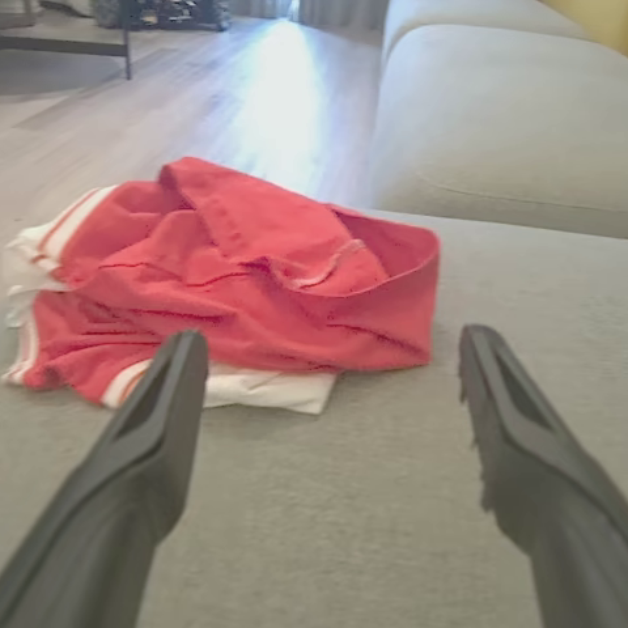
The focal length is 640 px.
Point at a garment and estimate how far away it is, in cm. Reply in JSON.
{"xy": [198, 249], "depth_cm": 35.4}
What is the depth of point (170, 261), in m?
0.333
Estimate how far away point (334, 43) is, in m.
3.131
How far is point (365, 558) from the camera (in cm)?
24.4
